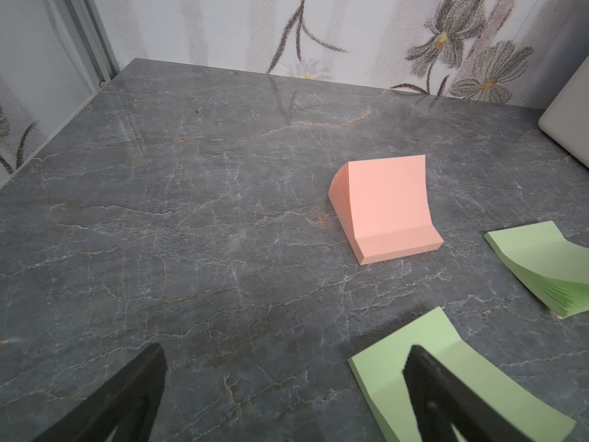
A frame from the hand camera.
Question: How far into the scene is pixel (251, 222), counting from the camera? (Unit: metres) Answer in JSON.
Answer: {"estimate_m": 0.210}

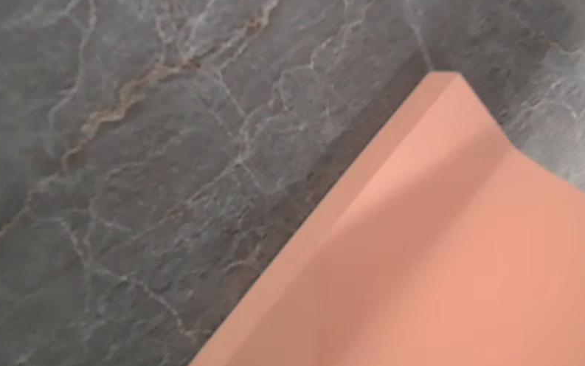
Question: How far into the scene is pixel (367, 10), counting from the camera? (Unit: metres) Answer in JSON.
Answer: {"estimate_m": 0.098}

